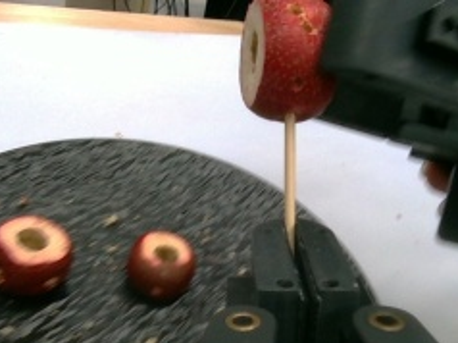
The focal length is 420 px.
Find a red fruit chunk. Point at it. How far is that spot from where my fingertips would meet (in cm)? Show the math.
Where the fingertips would meet: pixel (280, 259), depth: about 11.4 cm
Red fruit chunk: pixel (27, 245), depth: about 15.6 cm
Forward = object depth - fingertip depth = 15.6 - 11.4 = 4.2 cm
Right of the fingertips: about -9.1 cm
Down from the fingertips: about -0.2 cm
Distance = sqrt(forward^2 + right^2 + down^2) = sqrt(4.2^2 + (-9.1)^2 + (-0.2)^2) = 10.0 cm
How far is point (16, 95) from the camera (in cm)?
26.9
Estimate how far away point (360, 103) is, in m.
0.130
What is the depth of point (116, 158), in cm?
22.4
